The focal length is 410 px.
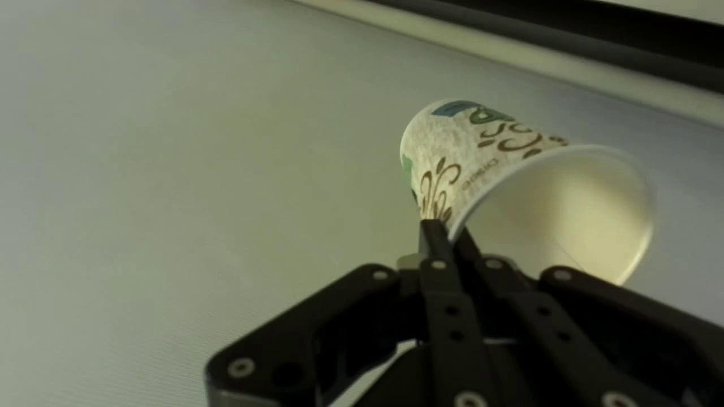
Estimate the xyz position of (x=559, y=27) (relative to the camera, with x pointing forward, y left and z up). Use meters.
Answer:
(0.403, -0.190, 0.172)

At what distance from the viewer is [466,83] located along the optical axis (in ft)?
1.494

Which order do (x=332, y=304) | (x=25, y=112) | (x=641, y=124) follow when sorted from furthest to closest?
(x=25, y=112), (x=641, y=124), (x=332, y=304)

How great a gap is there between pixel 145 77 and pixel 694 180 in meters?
0.638

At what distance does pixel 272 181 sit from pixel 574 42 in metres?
0.328

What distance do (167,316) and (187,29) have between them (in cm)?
47.4

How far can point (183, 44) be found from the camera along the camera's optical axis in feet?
2.004

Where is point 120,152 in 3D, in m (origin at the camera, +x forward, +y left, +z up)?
(0.481, 0.282, 0.061)

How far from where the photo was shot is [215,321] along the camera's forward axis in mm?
341

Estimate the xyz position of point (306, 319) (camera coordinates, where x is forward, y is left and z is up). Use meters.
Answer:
(0.100, 0.014, -0.028)

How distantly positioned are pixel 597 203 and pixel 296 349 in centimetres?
15.7

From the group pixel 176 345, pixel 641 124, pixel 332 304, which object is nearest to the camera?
pixel 332 304

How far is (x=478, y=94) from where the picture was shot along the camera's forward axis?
0.444m

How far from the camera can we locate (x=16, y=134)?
0.535 metres

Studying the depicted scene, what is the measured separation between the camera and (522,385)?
0.083 m

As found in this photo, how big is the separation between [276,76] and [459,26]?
230 millimetres

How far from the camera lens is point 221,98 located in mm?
514

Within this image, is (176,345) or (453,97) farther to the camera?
(453,97)

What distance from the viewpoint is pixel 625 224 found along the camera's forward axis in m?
0.180

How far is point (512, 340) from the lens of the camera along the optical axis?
9.9 cm

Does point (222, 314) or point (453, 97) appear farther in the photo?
point (453, 97)

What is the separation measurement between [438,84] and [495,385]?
425 mm

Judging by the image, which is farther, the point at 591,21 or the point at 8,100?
the point at 8,100
